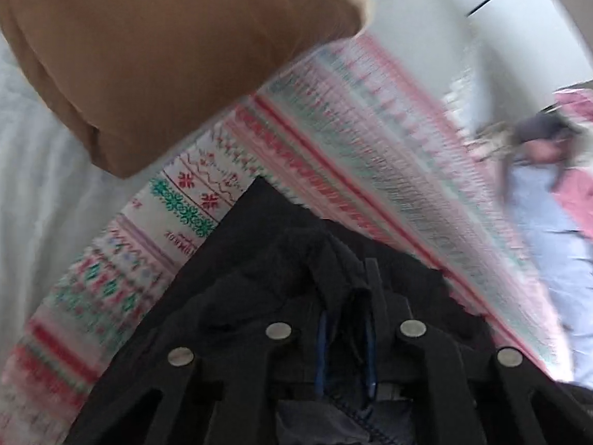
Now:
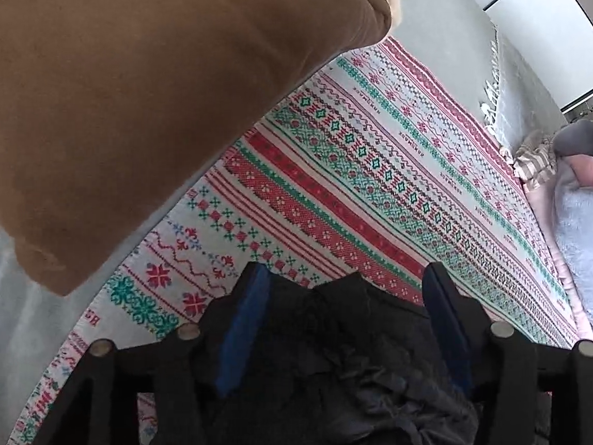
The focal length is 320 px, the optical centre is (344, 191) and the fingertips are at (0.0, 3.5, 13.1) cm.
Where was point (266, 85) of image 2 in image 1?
[267, 64]
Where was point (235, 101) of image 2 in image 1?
[247, 69]
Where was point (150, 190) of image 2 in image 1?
[184, 121]
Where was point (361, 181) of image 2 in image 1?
[332, 138]
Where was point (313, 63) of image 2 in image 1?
[299, 52]
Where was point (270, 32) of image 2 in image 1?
[271, 27]
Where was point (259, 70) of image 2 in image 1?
[263, 51]
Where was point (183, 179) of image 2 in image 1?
[206, 118]
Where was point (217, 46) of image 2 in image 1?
[236, 34]
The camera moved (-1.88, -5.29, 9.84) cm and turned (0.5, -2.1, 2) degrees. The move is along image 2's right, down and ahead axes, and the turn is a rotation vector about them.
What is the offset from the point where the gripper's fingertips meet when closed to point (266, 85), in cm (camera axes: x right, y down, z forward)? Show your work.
Same point in image 1: (267, 64)
Lens distortion: too large to triangulate
Estimated depth ≈ 19.5 cm
Right of the camera ≈ -5.0 cm
Down from the camera ≈ -6.9 cm
Offset = (right, down, depth) − fingertips = (-5.0, -6.9, 19.5) − (0.0, 3.5, 13.1) = (-5.0, -10.4, 6.4) cm
Between the fingers? no
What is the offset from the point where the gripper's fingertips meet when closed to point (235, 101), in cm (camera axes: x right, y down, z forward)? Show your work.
Same point in image 1: (247, 69)
Lens distortion: too large to triangulate
Estimated depth ≈ 17.7 cm
Right of the camera ≈ -6.5 cm
Down from the camera ≈ -5.3 cm
Offset = (right, down, depth) − fingertips = (-6.5, -5.3, 17.7) − (0.0, 3.5, 13.1) = (-6.5, -8.8, 4.6) cm
Between the fingers? no
